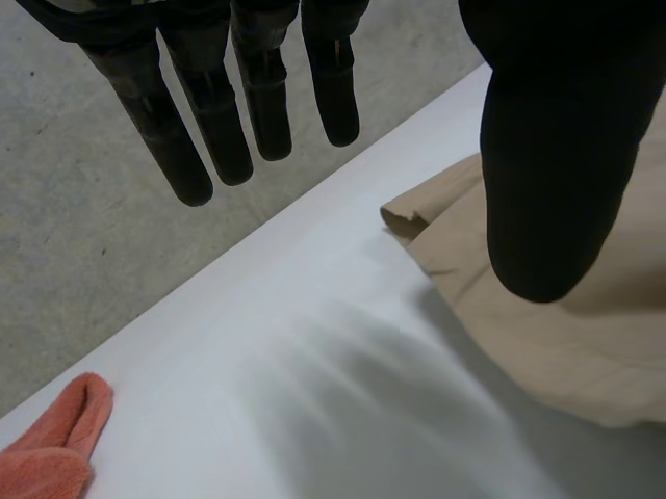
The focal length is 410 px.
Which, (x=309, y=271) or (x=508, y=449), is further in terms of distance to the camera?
(x=309, y=271)

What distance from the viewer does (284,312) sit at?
0.344 metres

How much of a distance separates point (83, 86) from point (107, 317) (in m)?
0.304

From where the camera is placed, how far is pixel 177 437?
0.274 meters

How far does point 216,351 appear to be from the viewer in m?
0.348

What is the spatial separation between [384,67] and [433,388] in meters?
0.640

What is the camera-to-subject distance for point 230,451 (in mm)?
237

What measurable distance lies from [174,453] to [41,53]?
0.501 metres

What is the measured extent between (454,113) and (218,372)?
484 mm

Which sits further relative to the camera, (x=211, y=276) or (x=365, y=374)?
(x=211, y=276)

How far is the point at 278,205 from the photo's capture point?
25.79 inches

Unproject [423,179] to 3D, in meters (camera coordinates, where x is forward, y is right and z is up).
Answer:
(0.430, 0.094, 0.078)

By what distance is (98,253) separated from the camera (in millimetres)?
545

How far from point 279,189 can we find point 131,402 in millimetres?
391

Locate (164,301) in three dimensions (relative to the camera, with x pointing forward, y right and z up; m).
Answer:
(0.573, -0.238, -0.069)

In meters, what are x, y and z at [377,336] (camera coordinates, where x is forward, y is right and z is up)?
(0.257, 0.027, -0.052)

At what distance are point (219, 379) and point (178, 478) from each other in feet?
0.255

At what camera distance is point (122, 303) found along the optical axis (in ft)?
1.861

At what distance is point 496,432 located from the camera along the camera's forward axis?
0.173 m

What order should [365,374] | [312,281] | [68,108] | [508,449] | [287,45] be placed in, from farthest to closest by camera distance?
[287,45], [68,108], [312,281], [365,374], [508,449]

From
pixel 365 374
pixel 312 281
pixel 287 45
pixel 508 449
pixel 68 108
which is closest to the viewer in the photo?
pixel 508 449

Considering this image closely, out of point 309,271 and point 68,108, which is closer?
point 309,271

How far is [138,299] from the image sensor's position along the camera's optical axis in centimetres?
57.7
